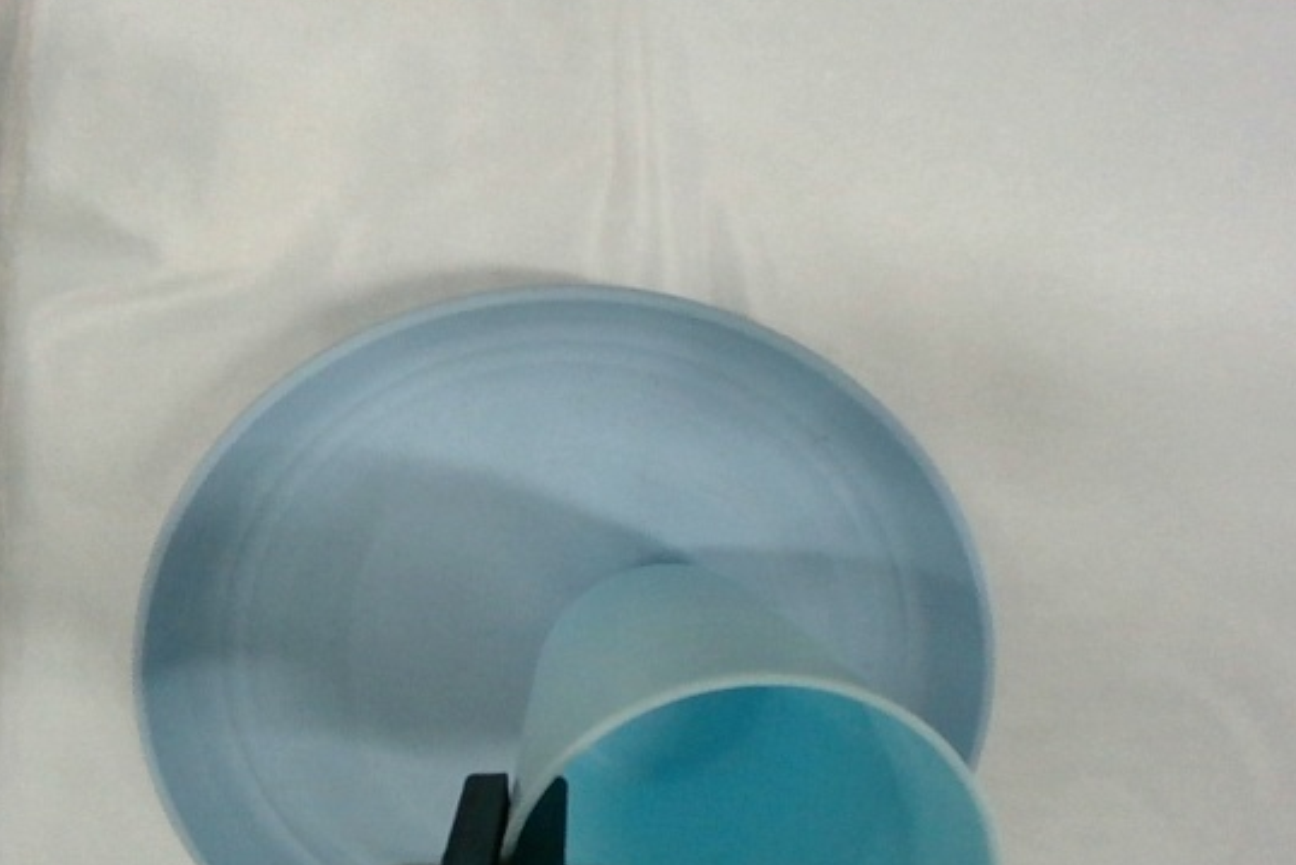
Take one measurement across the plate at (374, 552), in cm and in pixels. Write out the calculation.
True size ≈ 18.8 cm
Edges: (138, 676), (936, 474)
Size in the image = √((936 - 138)² + (676 - 474)²) = 823 px
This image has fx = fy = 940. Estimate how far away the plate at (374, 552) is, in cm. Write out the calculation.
Depth = focal length × true size / size in the image = 940 × 18.8 / 823 = 21.5 cm
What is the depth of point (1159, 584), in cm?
23.6
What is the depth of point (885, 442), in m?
0.214
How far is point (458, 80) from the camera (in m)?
0.193
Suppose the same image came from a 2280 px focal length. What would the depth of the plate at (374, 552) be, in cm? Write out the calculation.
Depth = focal length × true size / size in the image = 2280 × 18.8 / 823 = 52.1 cm
